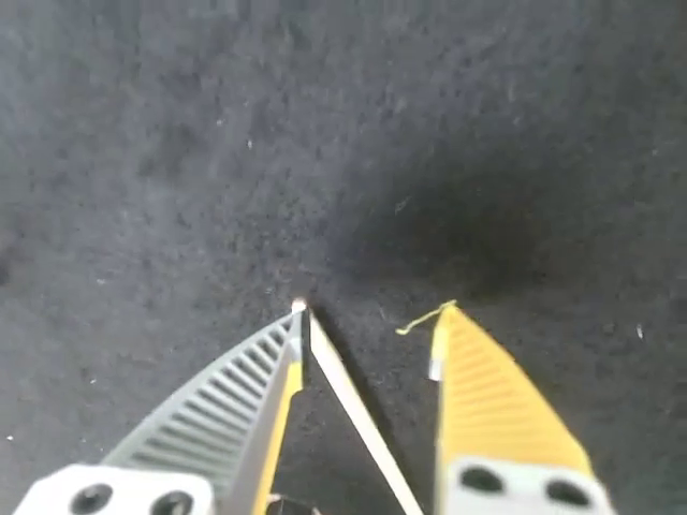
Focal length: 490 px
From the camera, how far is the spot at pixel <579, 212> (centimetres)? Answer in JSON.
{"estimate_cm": 12.0}

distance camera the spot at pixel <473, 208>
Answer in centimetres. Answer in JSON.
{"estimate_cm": 12.1}

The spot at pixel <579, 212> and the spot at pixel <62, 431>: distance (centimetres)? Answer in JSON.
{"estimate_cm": 18.3}

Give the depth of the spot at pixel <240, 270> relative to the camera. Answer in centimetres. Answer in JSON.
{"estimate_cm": 13.5}

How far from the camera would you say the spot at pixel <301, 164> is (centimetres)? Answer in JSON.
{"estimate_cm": 11.8}

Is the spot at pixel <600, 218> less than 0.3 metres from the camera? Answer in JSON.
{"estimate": true}

